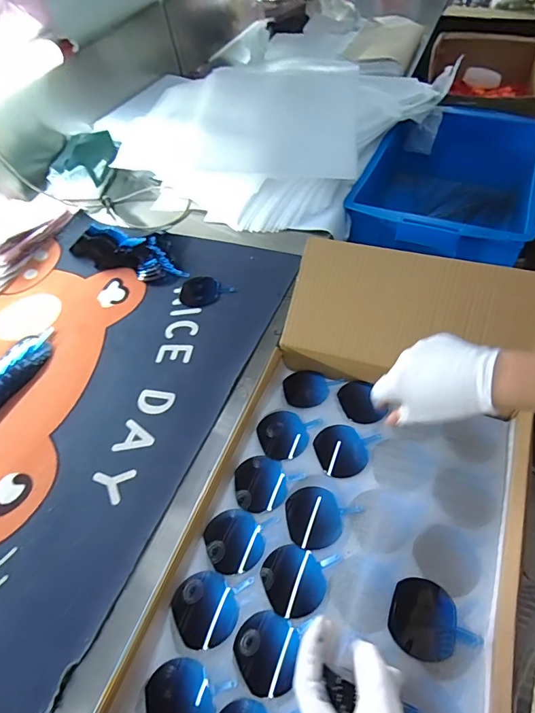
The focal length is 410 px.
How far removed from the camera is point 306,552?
0.401 meters

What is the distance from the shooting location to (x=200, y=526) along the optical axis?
16.45 inches

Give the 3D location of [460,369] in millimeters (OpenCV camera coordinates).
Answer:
(169, 11, 352)

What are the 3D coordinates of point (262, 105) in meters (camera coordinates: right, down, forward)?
(-0.007, -0.447, 0.758)

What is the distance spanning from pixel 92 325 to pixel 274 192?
1.153ft

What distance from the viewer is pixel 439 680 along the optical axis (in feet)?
1.091

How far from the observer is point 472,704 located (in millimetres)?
318

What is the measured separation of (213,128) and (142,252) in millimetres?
276

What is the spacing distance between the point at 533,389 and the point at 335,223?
46.9 cm

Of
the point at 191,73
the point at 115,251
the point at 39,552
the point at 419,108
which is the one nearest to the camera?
the point at 39,552

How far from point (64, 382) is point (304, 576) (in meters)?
0.365

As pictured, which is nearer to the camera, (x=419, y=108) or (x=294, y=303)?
(x=294, y=303)

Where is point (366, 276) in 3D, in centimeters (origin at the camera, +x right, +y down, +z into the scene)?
(12.6, -10.0, 51.8)

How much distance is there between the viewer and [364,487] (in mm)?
437

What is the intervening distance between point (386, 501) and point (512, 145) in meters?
0.832

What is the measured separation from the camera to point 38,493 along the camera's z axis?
43.9 cm

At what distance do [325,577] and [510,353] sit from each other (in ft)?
0.880

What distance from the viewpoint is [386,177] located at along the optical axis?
971 millimetres

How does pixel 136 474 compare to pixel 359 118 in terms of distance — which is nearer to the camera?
pixel 136 474

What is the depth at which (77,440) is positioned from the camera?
1.547 ft

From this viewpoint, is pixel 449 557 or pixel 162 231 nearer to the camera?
pixel 449 557

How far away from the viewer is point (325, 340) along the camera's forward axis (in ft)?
1.706

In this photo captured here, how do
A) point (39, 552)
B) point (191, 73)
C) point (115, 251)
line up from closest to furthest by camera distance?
point (39, 552), point (115, 251), point (191, 73)
